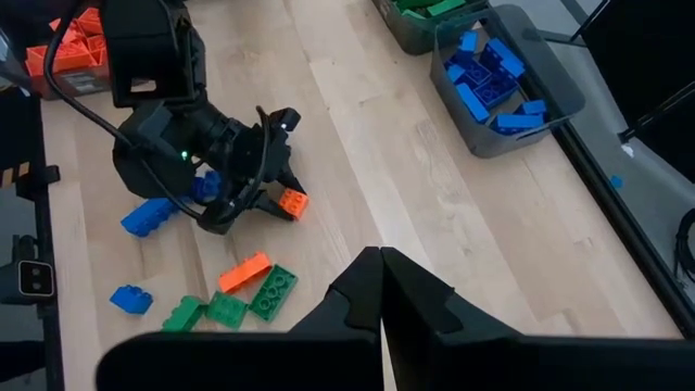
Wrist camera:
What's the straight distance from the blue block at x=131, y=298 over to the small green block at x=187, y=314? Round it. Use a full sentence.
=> A straight line from the blue block at x=131, y=298 to the small green block at x=187, y=314 would be 3 inches long.
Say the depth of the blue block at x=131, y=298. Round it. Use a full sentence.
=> The distance between the lens and the blue block at x=131, y=298 is 16 inches.
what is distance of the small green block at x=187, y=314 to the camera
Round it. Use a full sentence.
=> The small green block at x=187, y=314 lies at roughly 16 inches from the camera.
